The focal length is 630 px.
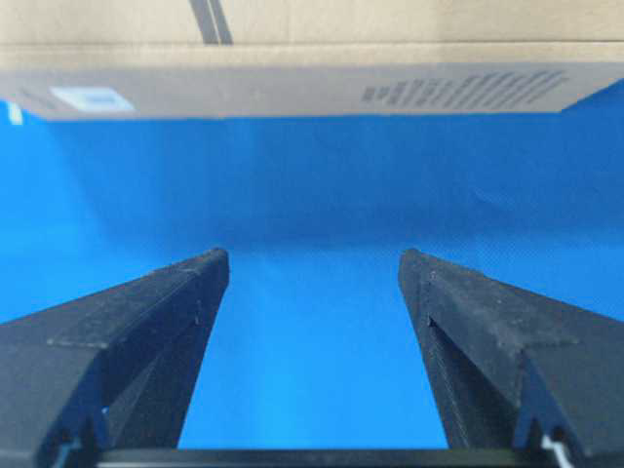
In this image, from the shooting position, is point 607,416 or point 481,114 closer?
point 607,416

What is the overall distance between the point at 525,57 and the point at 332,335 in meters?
0.123

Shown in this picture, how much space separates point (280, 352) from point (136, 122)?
0.106 m

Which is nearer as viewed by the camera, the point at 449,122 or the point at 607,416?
the point at 607,416

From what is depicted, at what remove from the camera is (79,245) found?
0.249 m

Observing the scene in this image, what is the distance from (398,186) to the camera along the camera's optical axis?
0.813 ft

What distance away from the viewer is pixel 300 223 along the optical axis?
248mm

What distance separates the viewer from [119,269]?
249 mm

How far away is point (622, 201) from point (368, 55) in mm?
127

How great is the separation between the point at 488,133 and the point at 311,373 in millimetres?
117

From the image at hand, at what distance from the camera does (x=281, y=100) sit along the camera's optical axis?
0.226m

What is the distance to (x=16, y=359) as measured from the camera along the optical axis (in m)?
0.082

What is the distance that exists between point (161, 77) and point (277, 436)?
14.2 centimetres

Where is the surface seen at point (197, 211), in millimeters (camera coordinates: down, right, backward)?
(-13, -43, -249)

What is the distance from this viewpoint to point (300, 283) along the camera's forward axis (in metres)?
0.249

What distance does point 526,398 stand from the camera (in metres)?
0.084

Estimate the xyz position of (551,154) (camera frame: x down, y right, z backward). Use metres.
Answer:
(-0.035, 0.095, -0.247)

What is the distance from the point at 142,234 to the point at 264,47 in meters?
0.098

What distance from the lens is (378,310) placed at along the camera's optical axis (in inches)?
9.80

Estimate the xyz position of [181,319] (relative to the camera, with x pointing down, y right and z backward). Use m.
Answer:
(0.015, -0.024, -0.121)

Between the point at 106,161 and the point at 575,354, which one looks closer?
the point at 575,354
